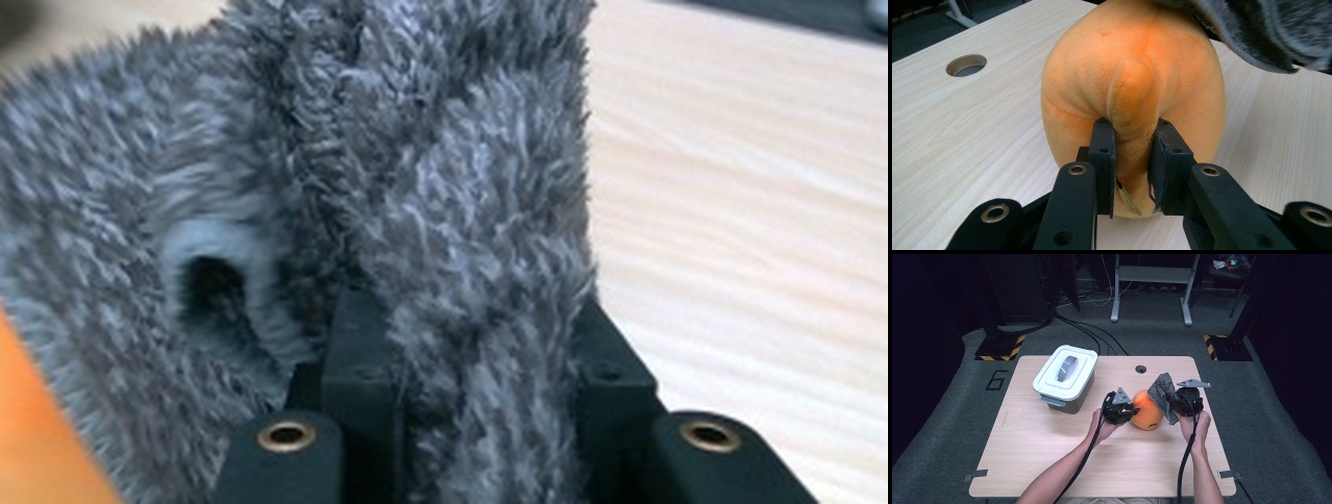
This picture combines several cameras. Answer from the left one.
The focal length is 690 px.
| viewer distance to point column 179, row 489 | 4in |
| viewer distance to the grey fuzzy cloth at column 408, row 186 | 3in |
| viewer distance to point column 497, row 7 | 3in |
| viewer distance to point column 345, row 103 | 4in |
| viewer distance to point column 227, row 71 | 4in |
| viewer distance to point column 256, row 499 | 2in |
